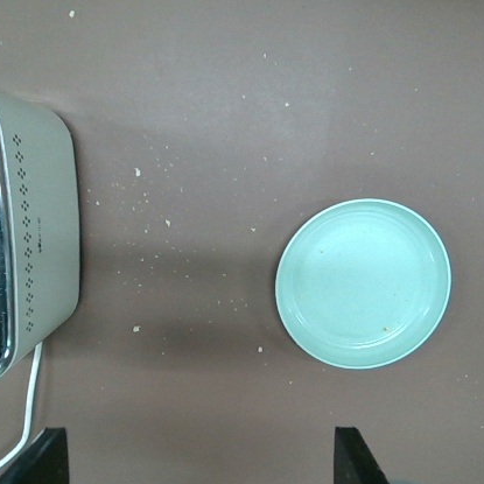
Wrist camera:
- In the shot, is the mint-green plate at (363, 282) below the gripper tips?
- No.
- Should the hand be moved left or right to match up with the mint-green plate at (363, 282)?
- Right.
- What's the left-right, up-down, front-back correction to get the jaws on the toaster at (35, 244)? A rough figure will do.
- 161 millimeters left / 61 millimeters up / 235 millimeters forward.
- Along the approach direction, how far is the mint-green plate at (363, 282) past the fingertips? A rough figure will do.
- About 368 millimeters.
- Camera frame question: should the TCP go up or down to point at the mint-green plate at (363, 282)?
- Up.
